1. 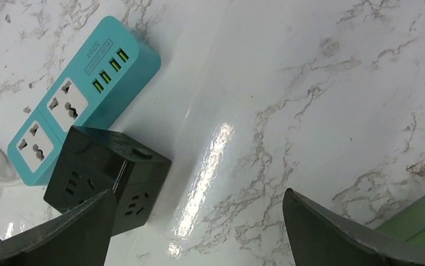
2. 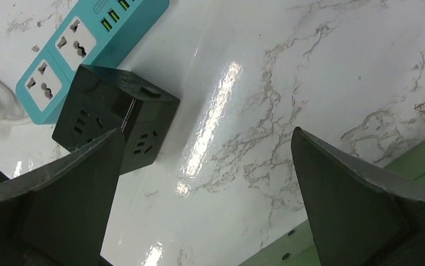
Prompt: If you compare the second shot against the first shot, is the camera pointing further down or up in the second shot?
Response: Down

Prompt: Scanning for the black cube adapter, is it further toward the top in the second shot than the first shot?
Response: Yes

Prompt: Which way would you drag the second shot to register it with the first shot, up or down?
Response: Down

